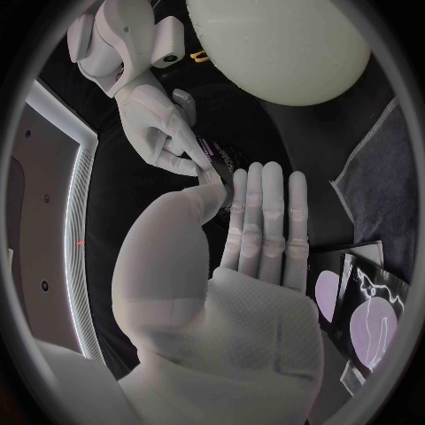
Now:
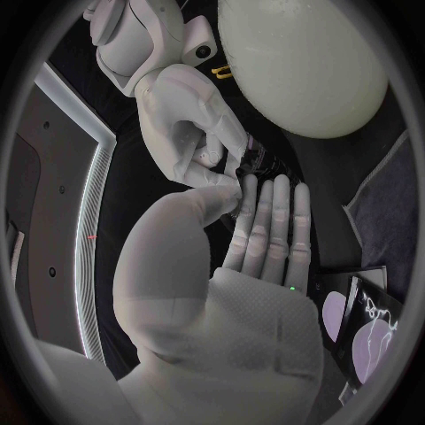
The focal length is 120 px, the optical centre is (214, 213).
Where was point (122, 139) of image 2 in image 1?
[104, 137]
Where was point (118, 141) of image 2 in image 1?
[99, 139]
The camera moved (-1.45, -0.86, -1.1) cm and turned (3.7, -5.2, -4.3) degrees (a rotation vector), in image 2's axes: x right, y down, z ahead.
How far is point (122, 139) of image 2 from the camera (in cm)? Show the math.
Match in image 1: (104, 137)
Lens distortion: too large to triangulate
Depth by eye ≈ 100.7 cm
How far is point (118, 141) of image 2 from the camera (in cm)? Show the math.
Match in image 1: (99, 139)
Lens distortion: too large to triangulate
Depth by eye ≈ 103.5 cm
